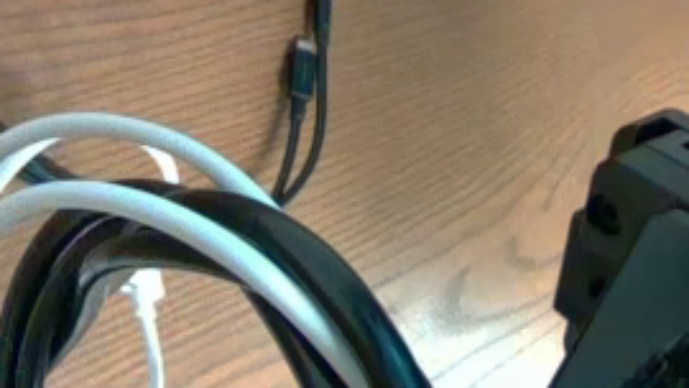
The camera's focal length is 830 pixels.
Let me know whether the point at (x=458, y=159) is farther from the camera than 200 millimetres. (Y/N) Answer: Y
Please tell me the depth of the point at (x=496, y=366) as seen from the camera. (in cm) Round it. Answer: It's about 52 centimetres away.
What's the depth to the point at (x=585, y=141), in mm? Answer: The point at (x=585, y=141) sits about 614 millimetres away.
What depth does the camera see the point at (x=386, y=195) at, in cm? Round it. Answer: Close to 43 centimetres.
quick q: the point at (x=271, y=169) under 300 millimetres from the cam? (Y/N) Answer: N
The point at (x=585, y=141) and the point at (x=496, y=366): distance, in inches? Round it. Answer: They're about 8 inches apart.
